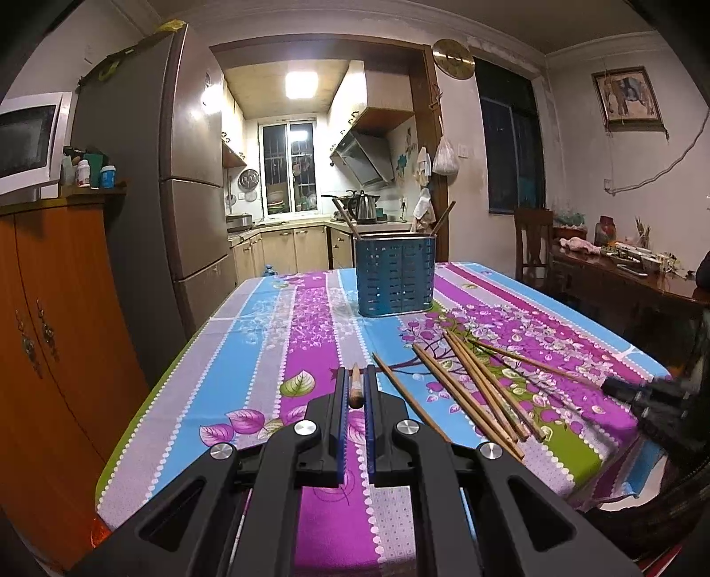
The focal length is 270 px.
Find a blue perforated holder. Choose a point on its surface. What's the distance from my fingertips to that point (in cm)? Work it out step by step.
Where the fingertips would meet: pixel (353, 373), depth ≈ 13.1 cm
Blue perforated holder: pixel (393, 263), depth ≈ 47.2 cm
Ahead = object depth − fingertip depth = 47.2 − 13.1 = 34.1 cm
Right of the fingertips ≈ 6.9 cm
Down from the fingertips ≈ -10.3 cm
Straight-line distance = √(ahead² + right² + down²) = √(34.1² + 6.9² + (-10.3)²) = 36.3 cm
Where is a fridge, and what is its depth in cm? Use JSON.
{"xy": [154, 263], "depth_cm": 75.6}
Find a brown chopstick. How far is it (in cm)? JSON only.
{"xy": [398, 385], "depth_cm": 30.4}
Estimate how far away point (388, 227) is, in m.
1.86
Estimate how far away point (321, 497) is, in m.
0.17
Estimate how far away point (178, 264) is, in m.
0.78
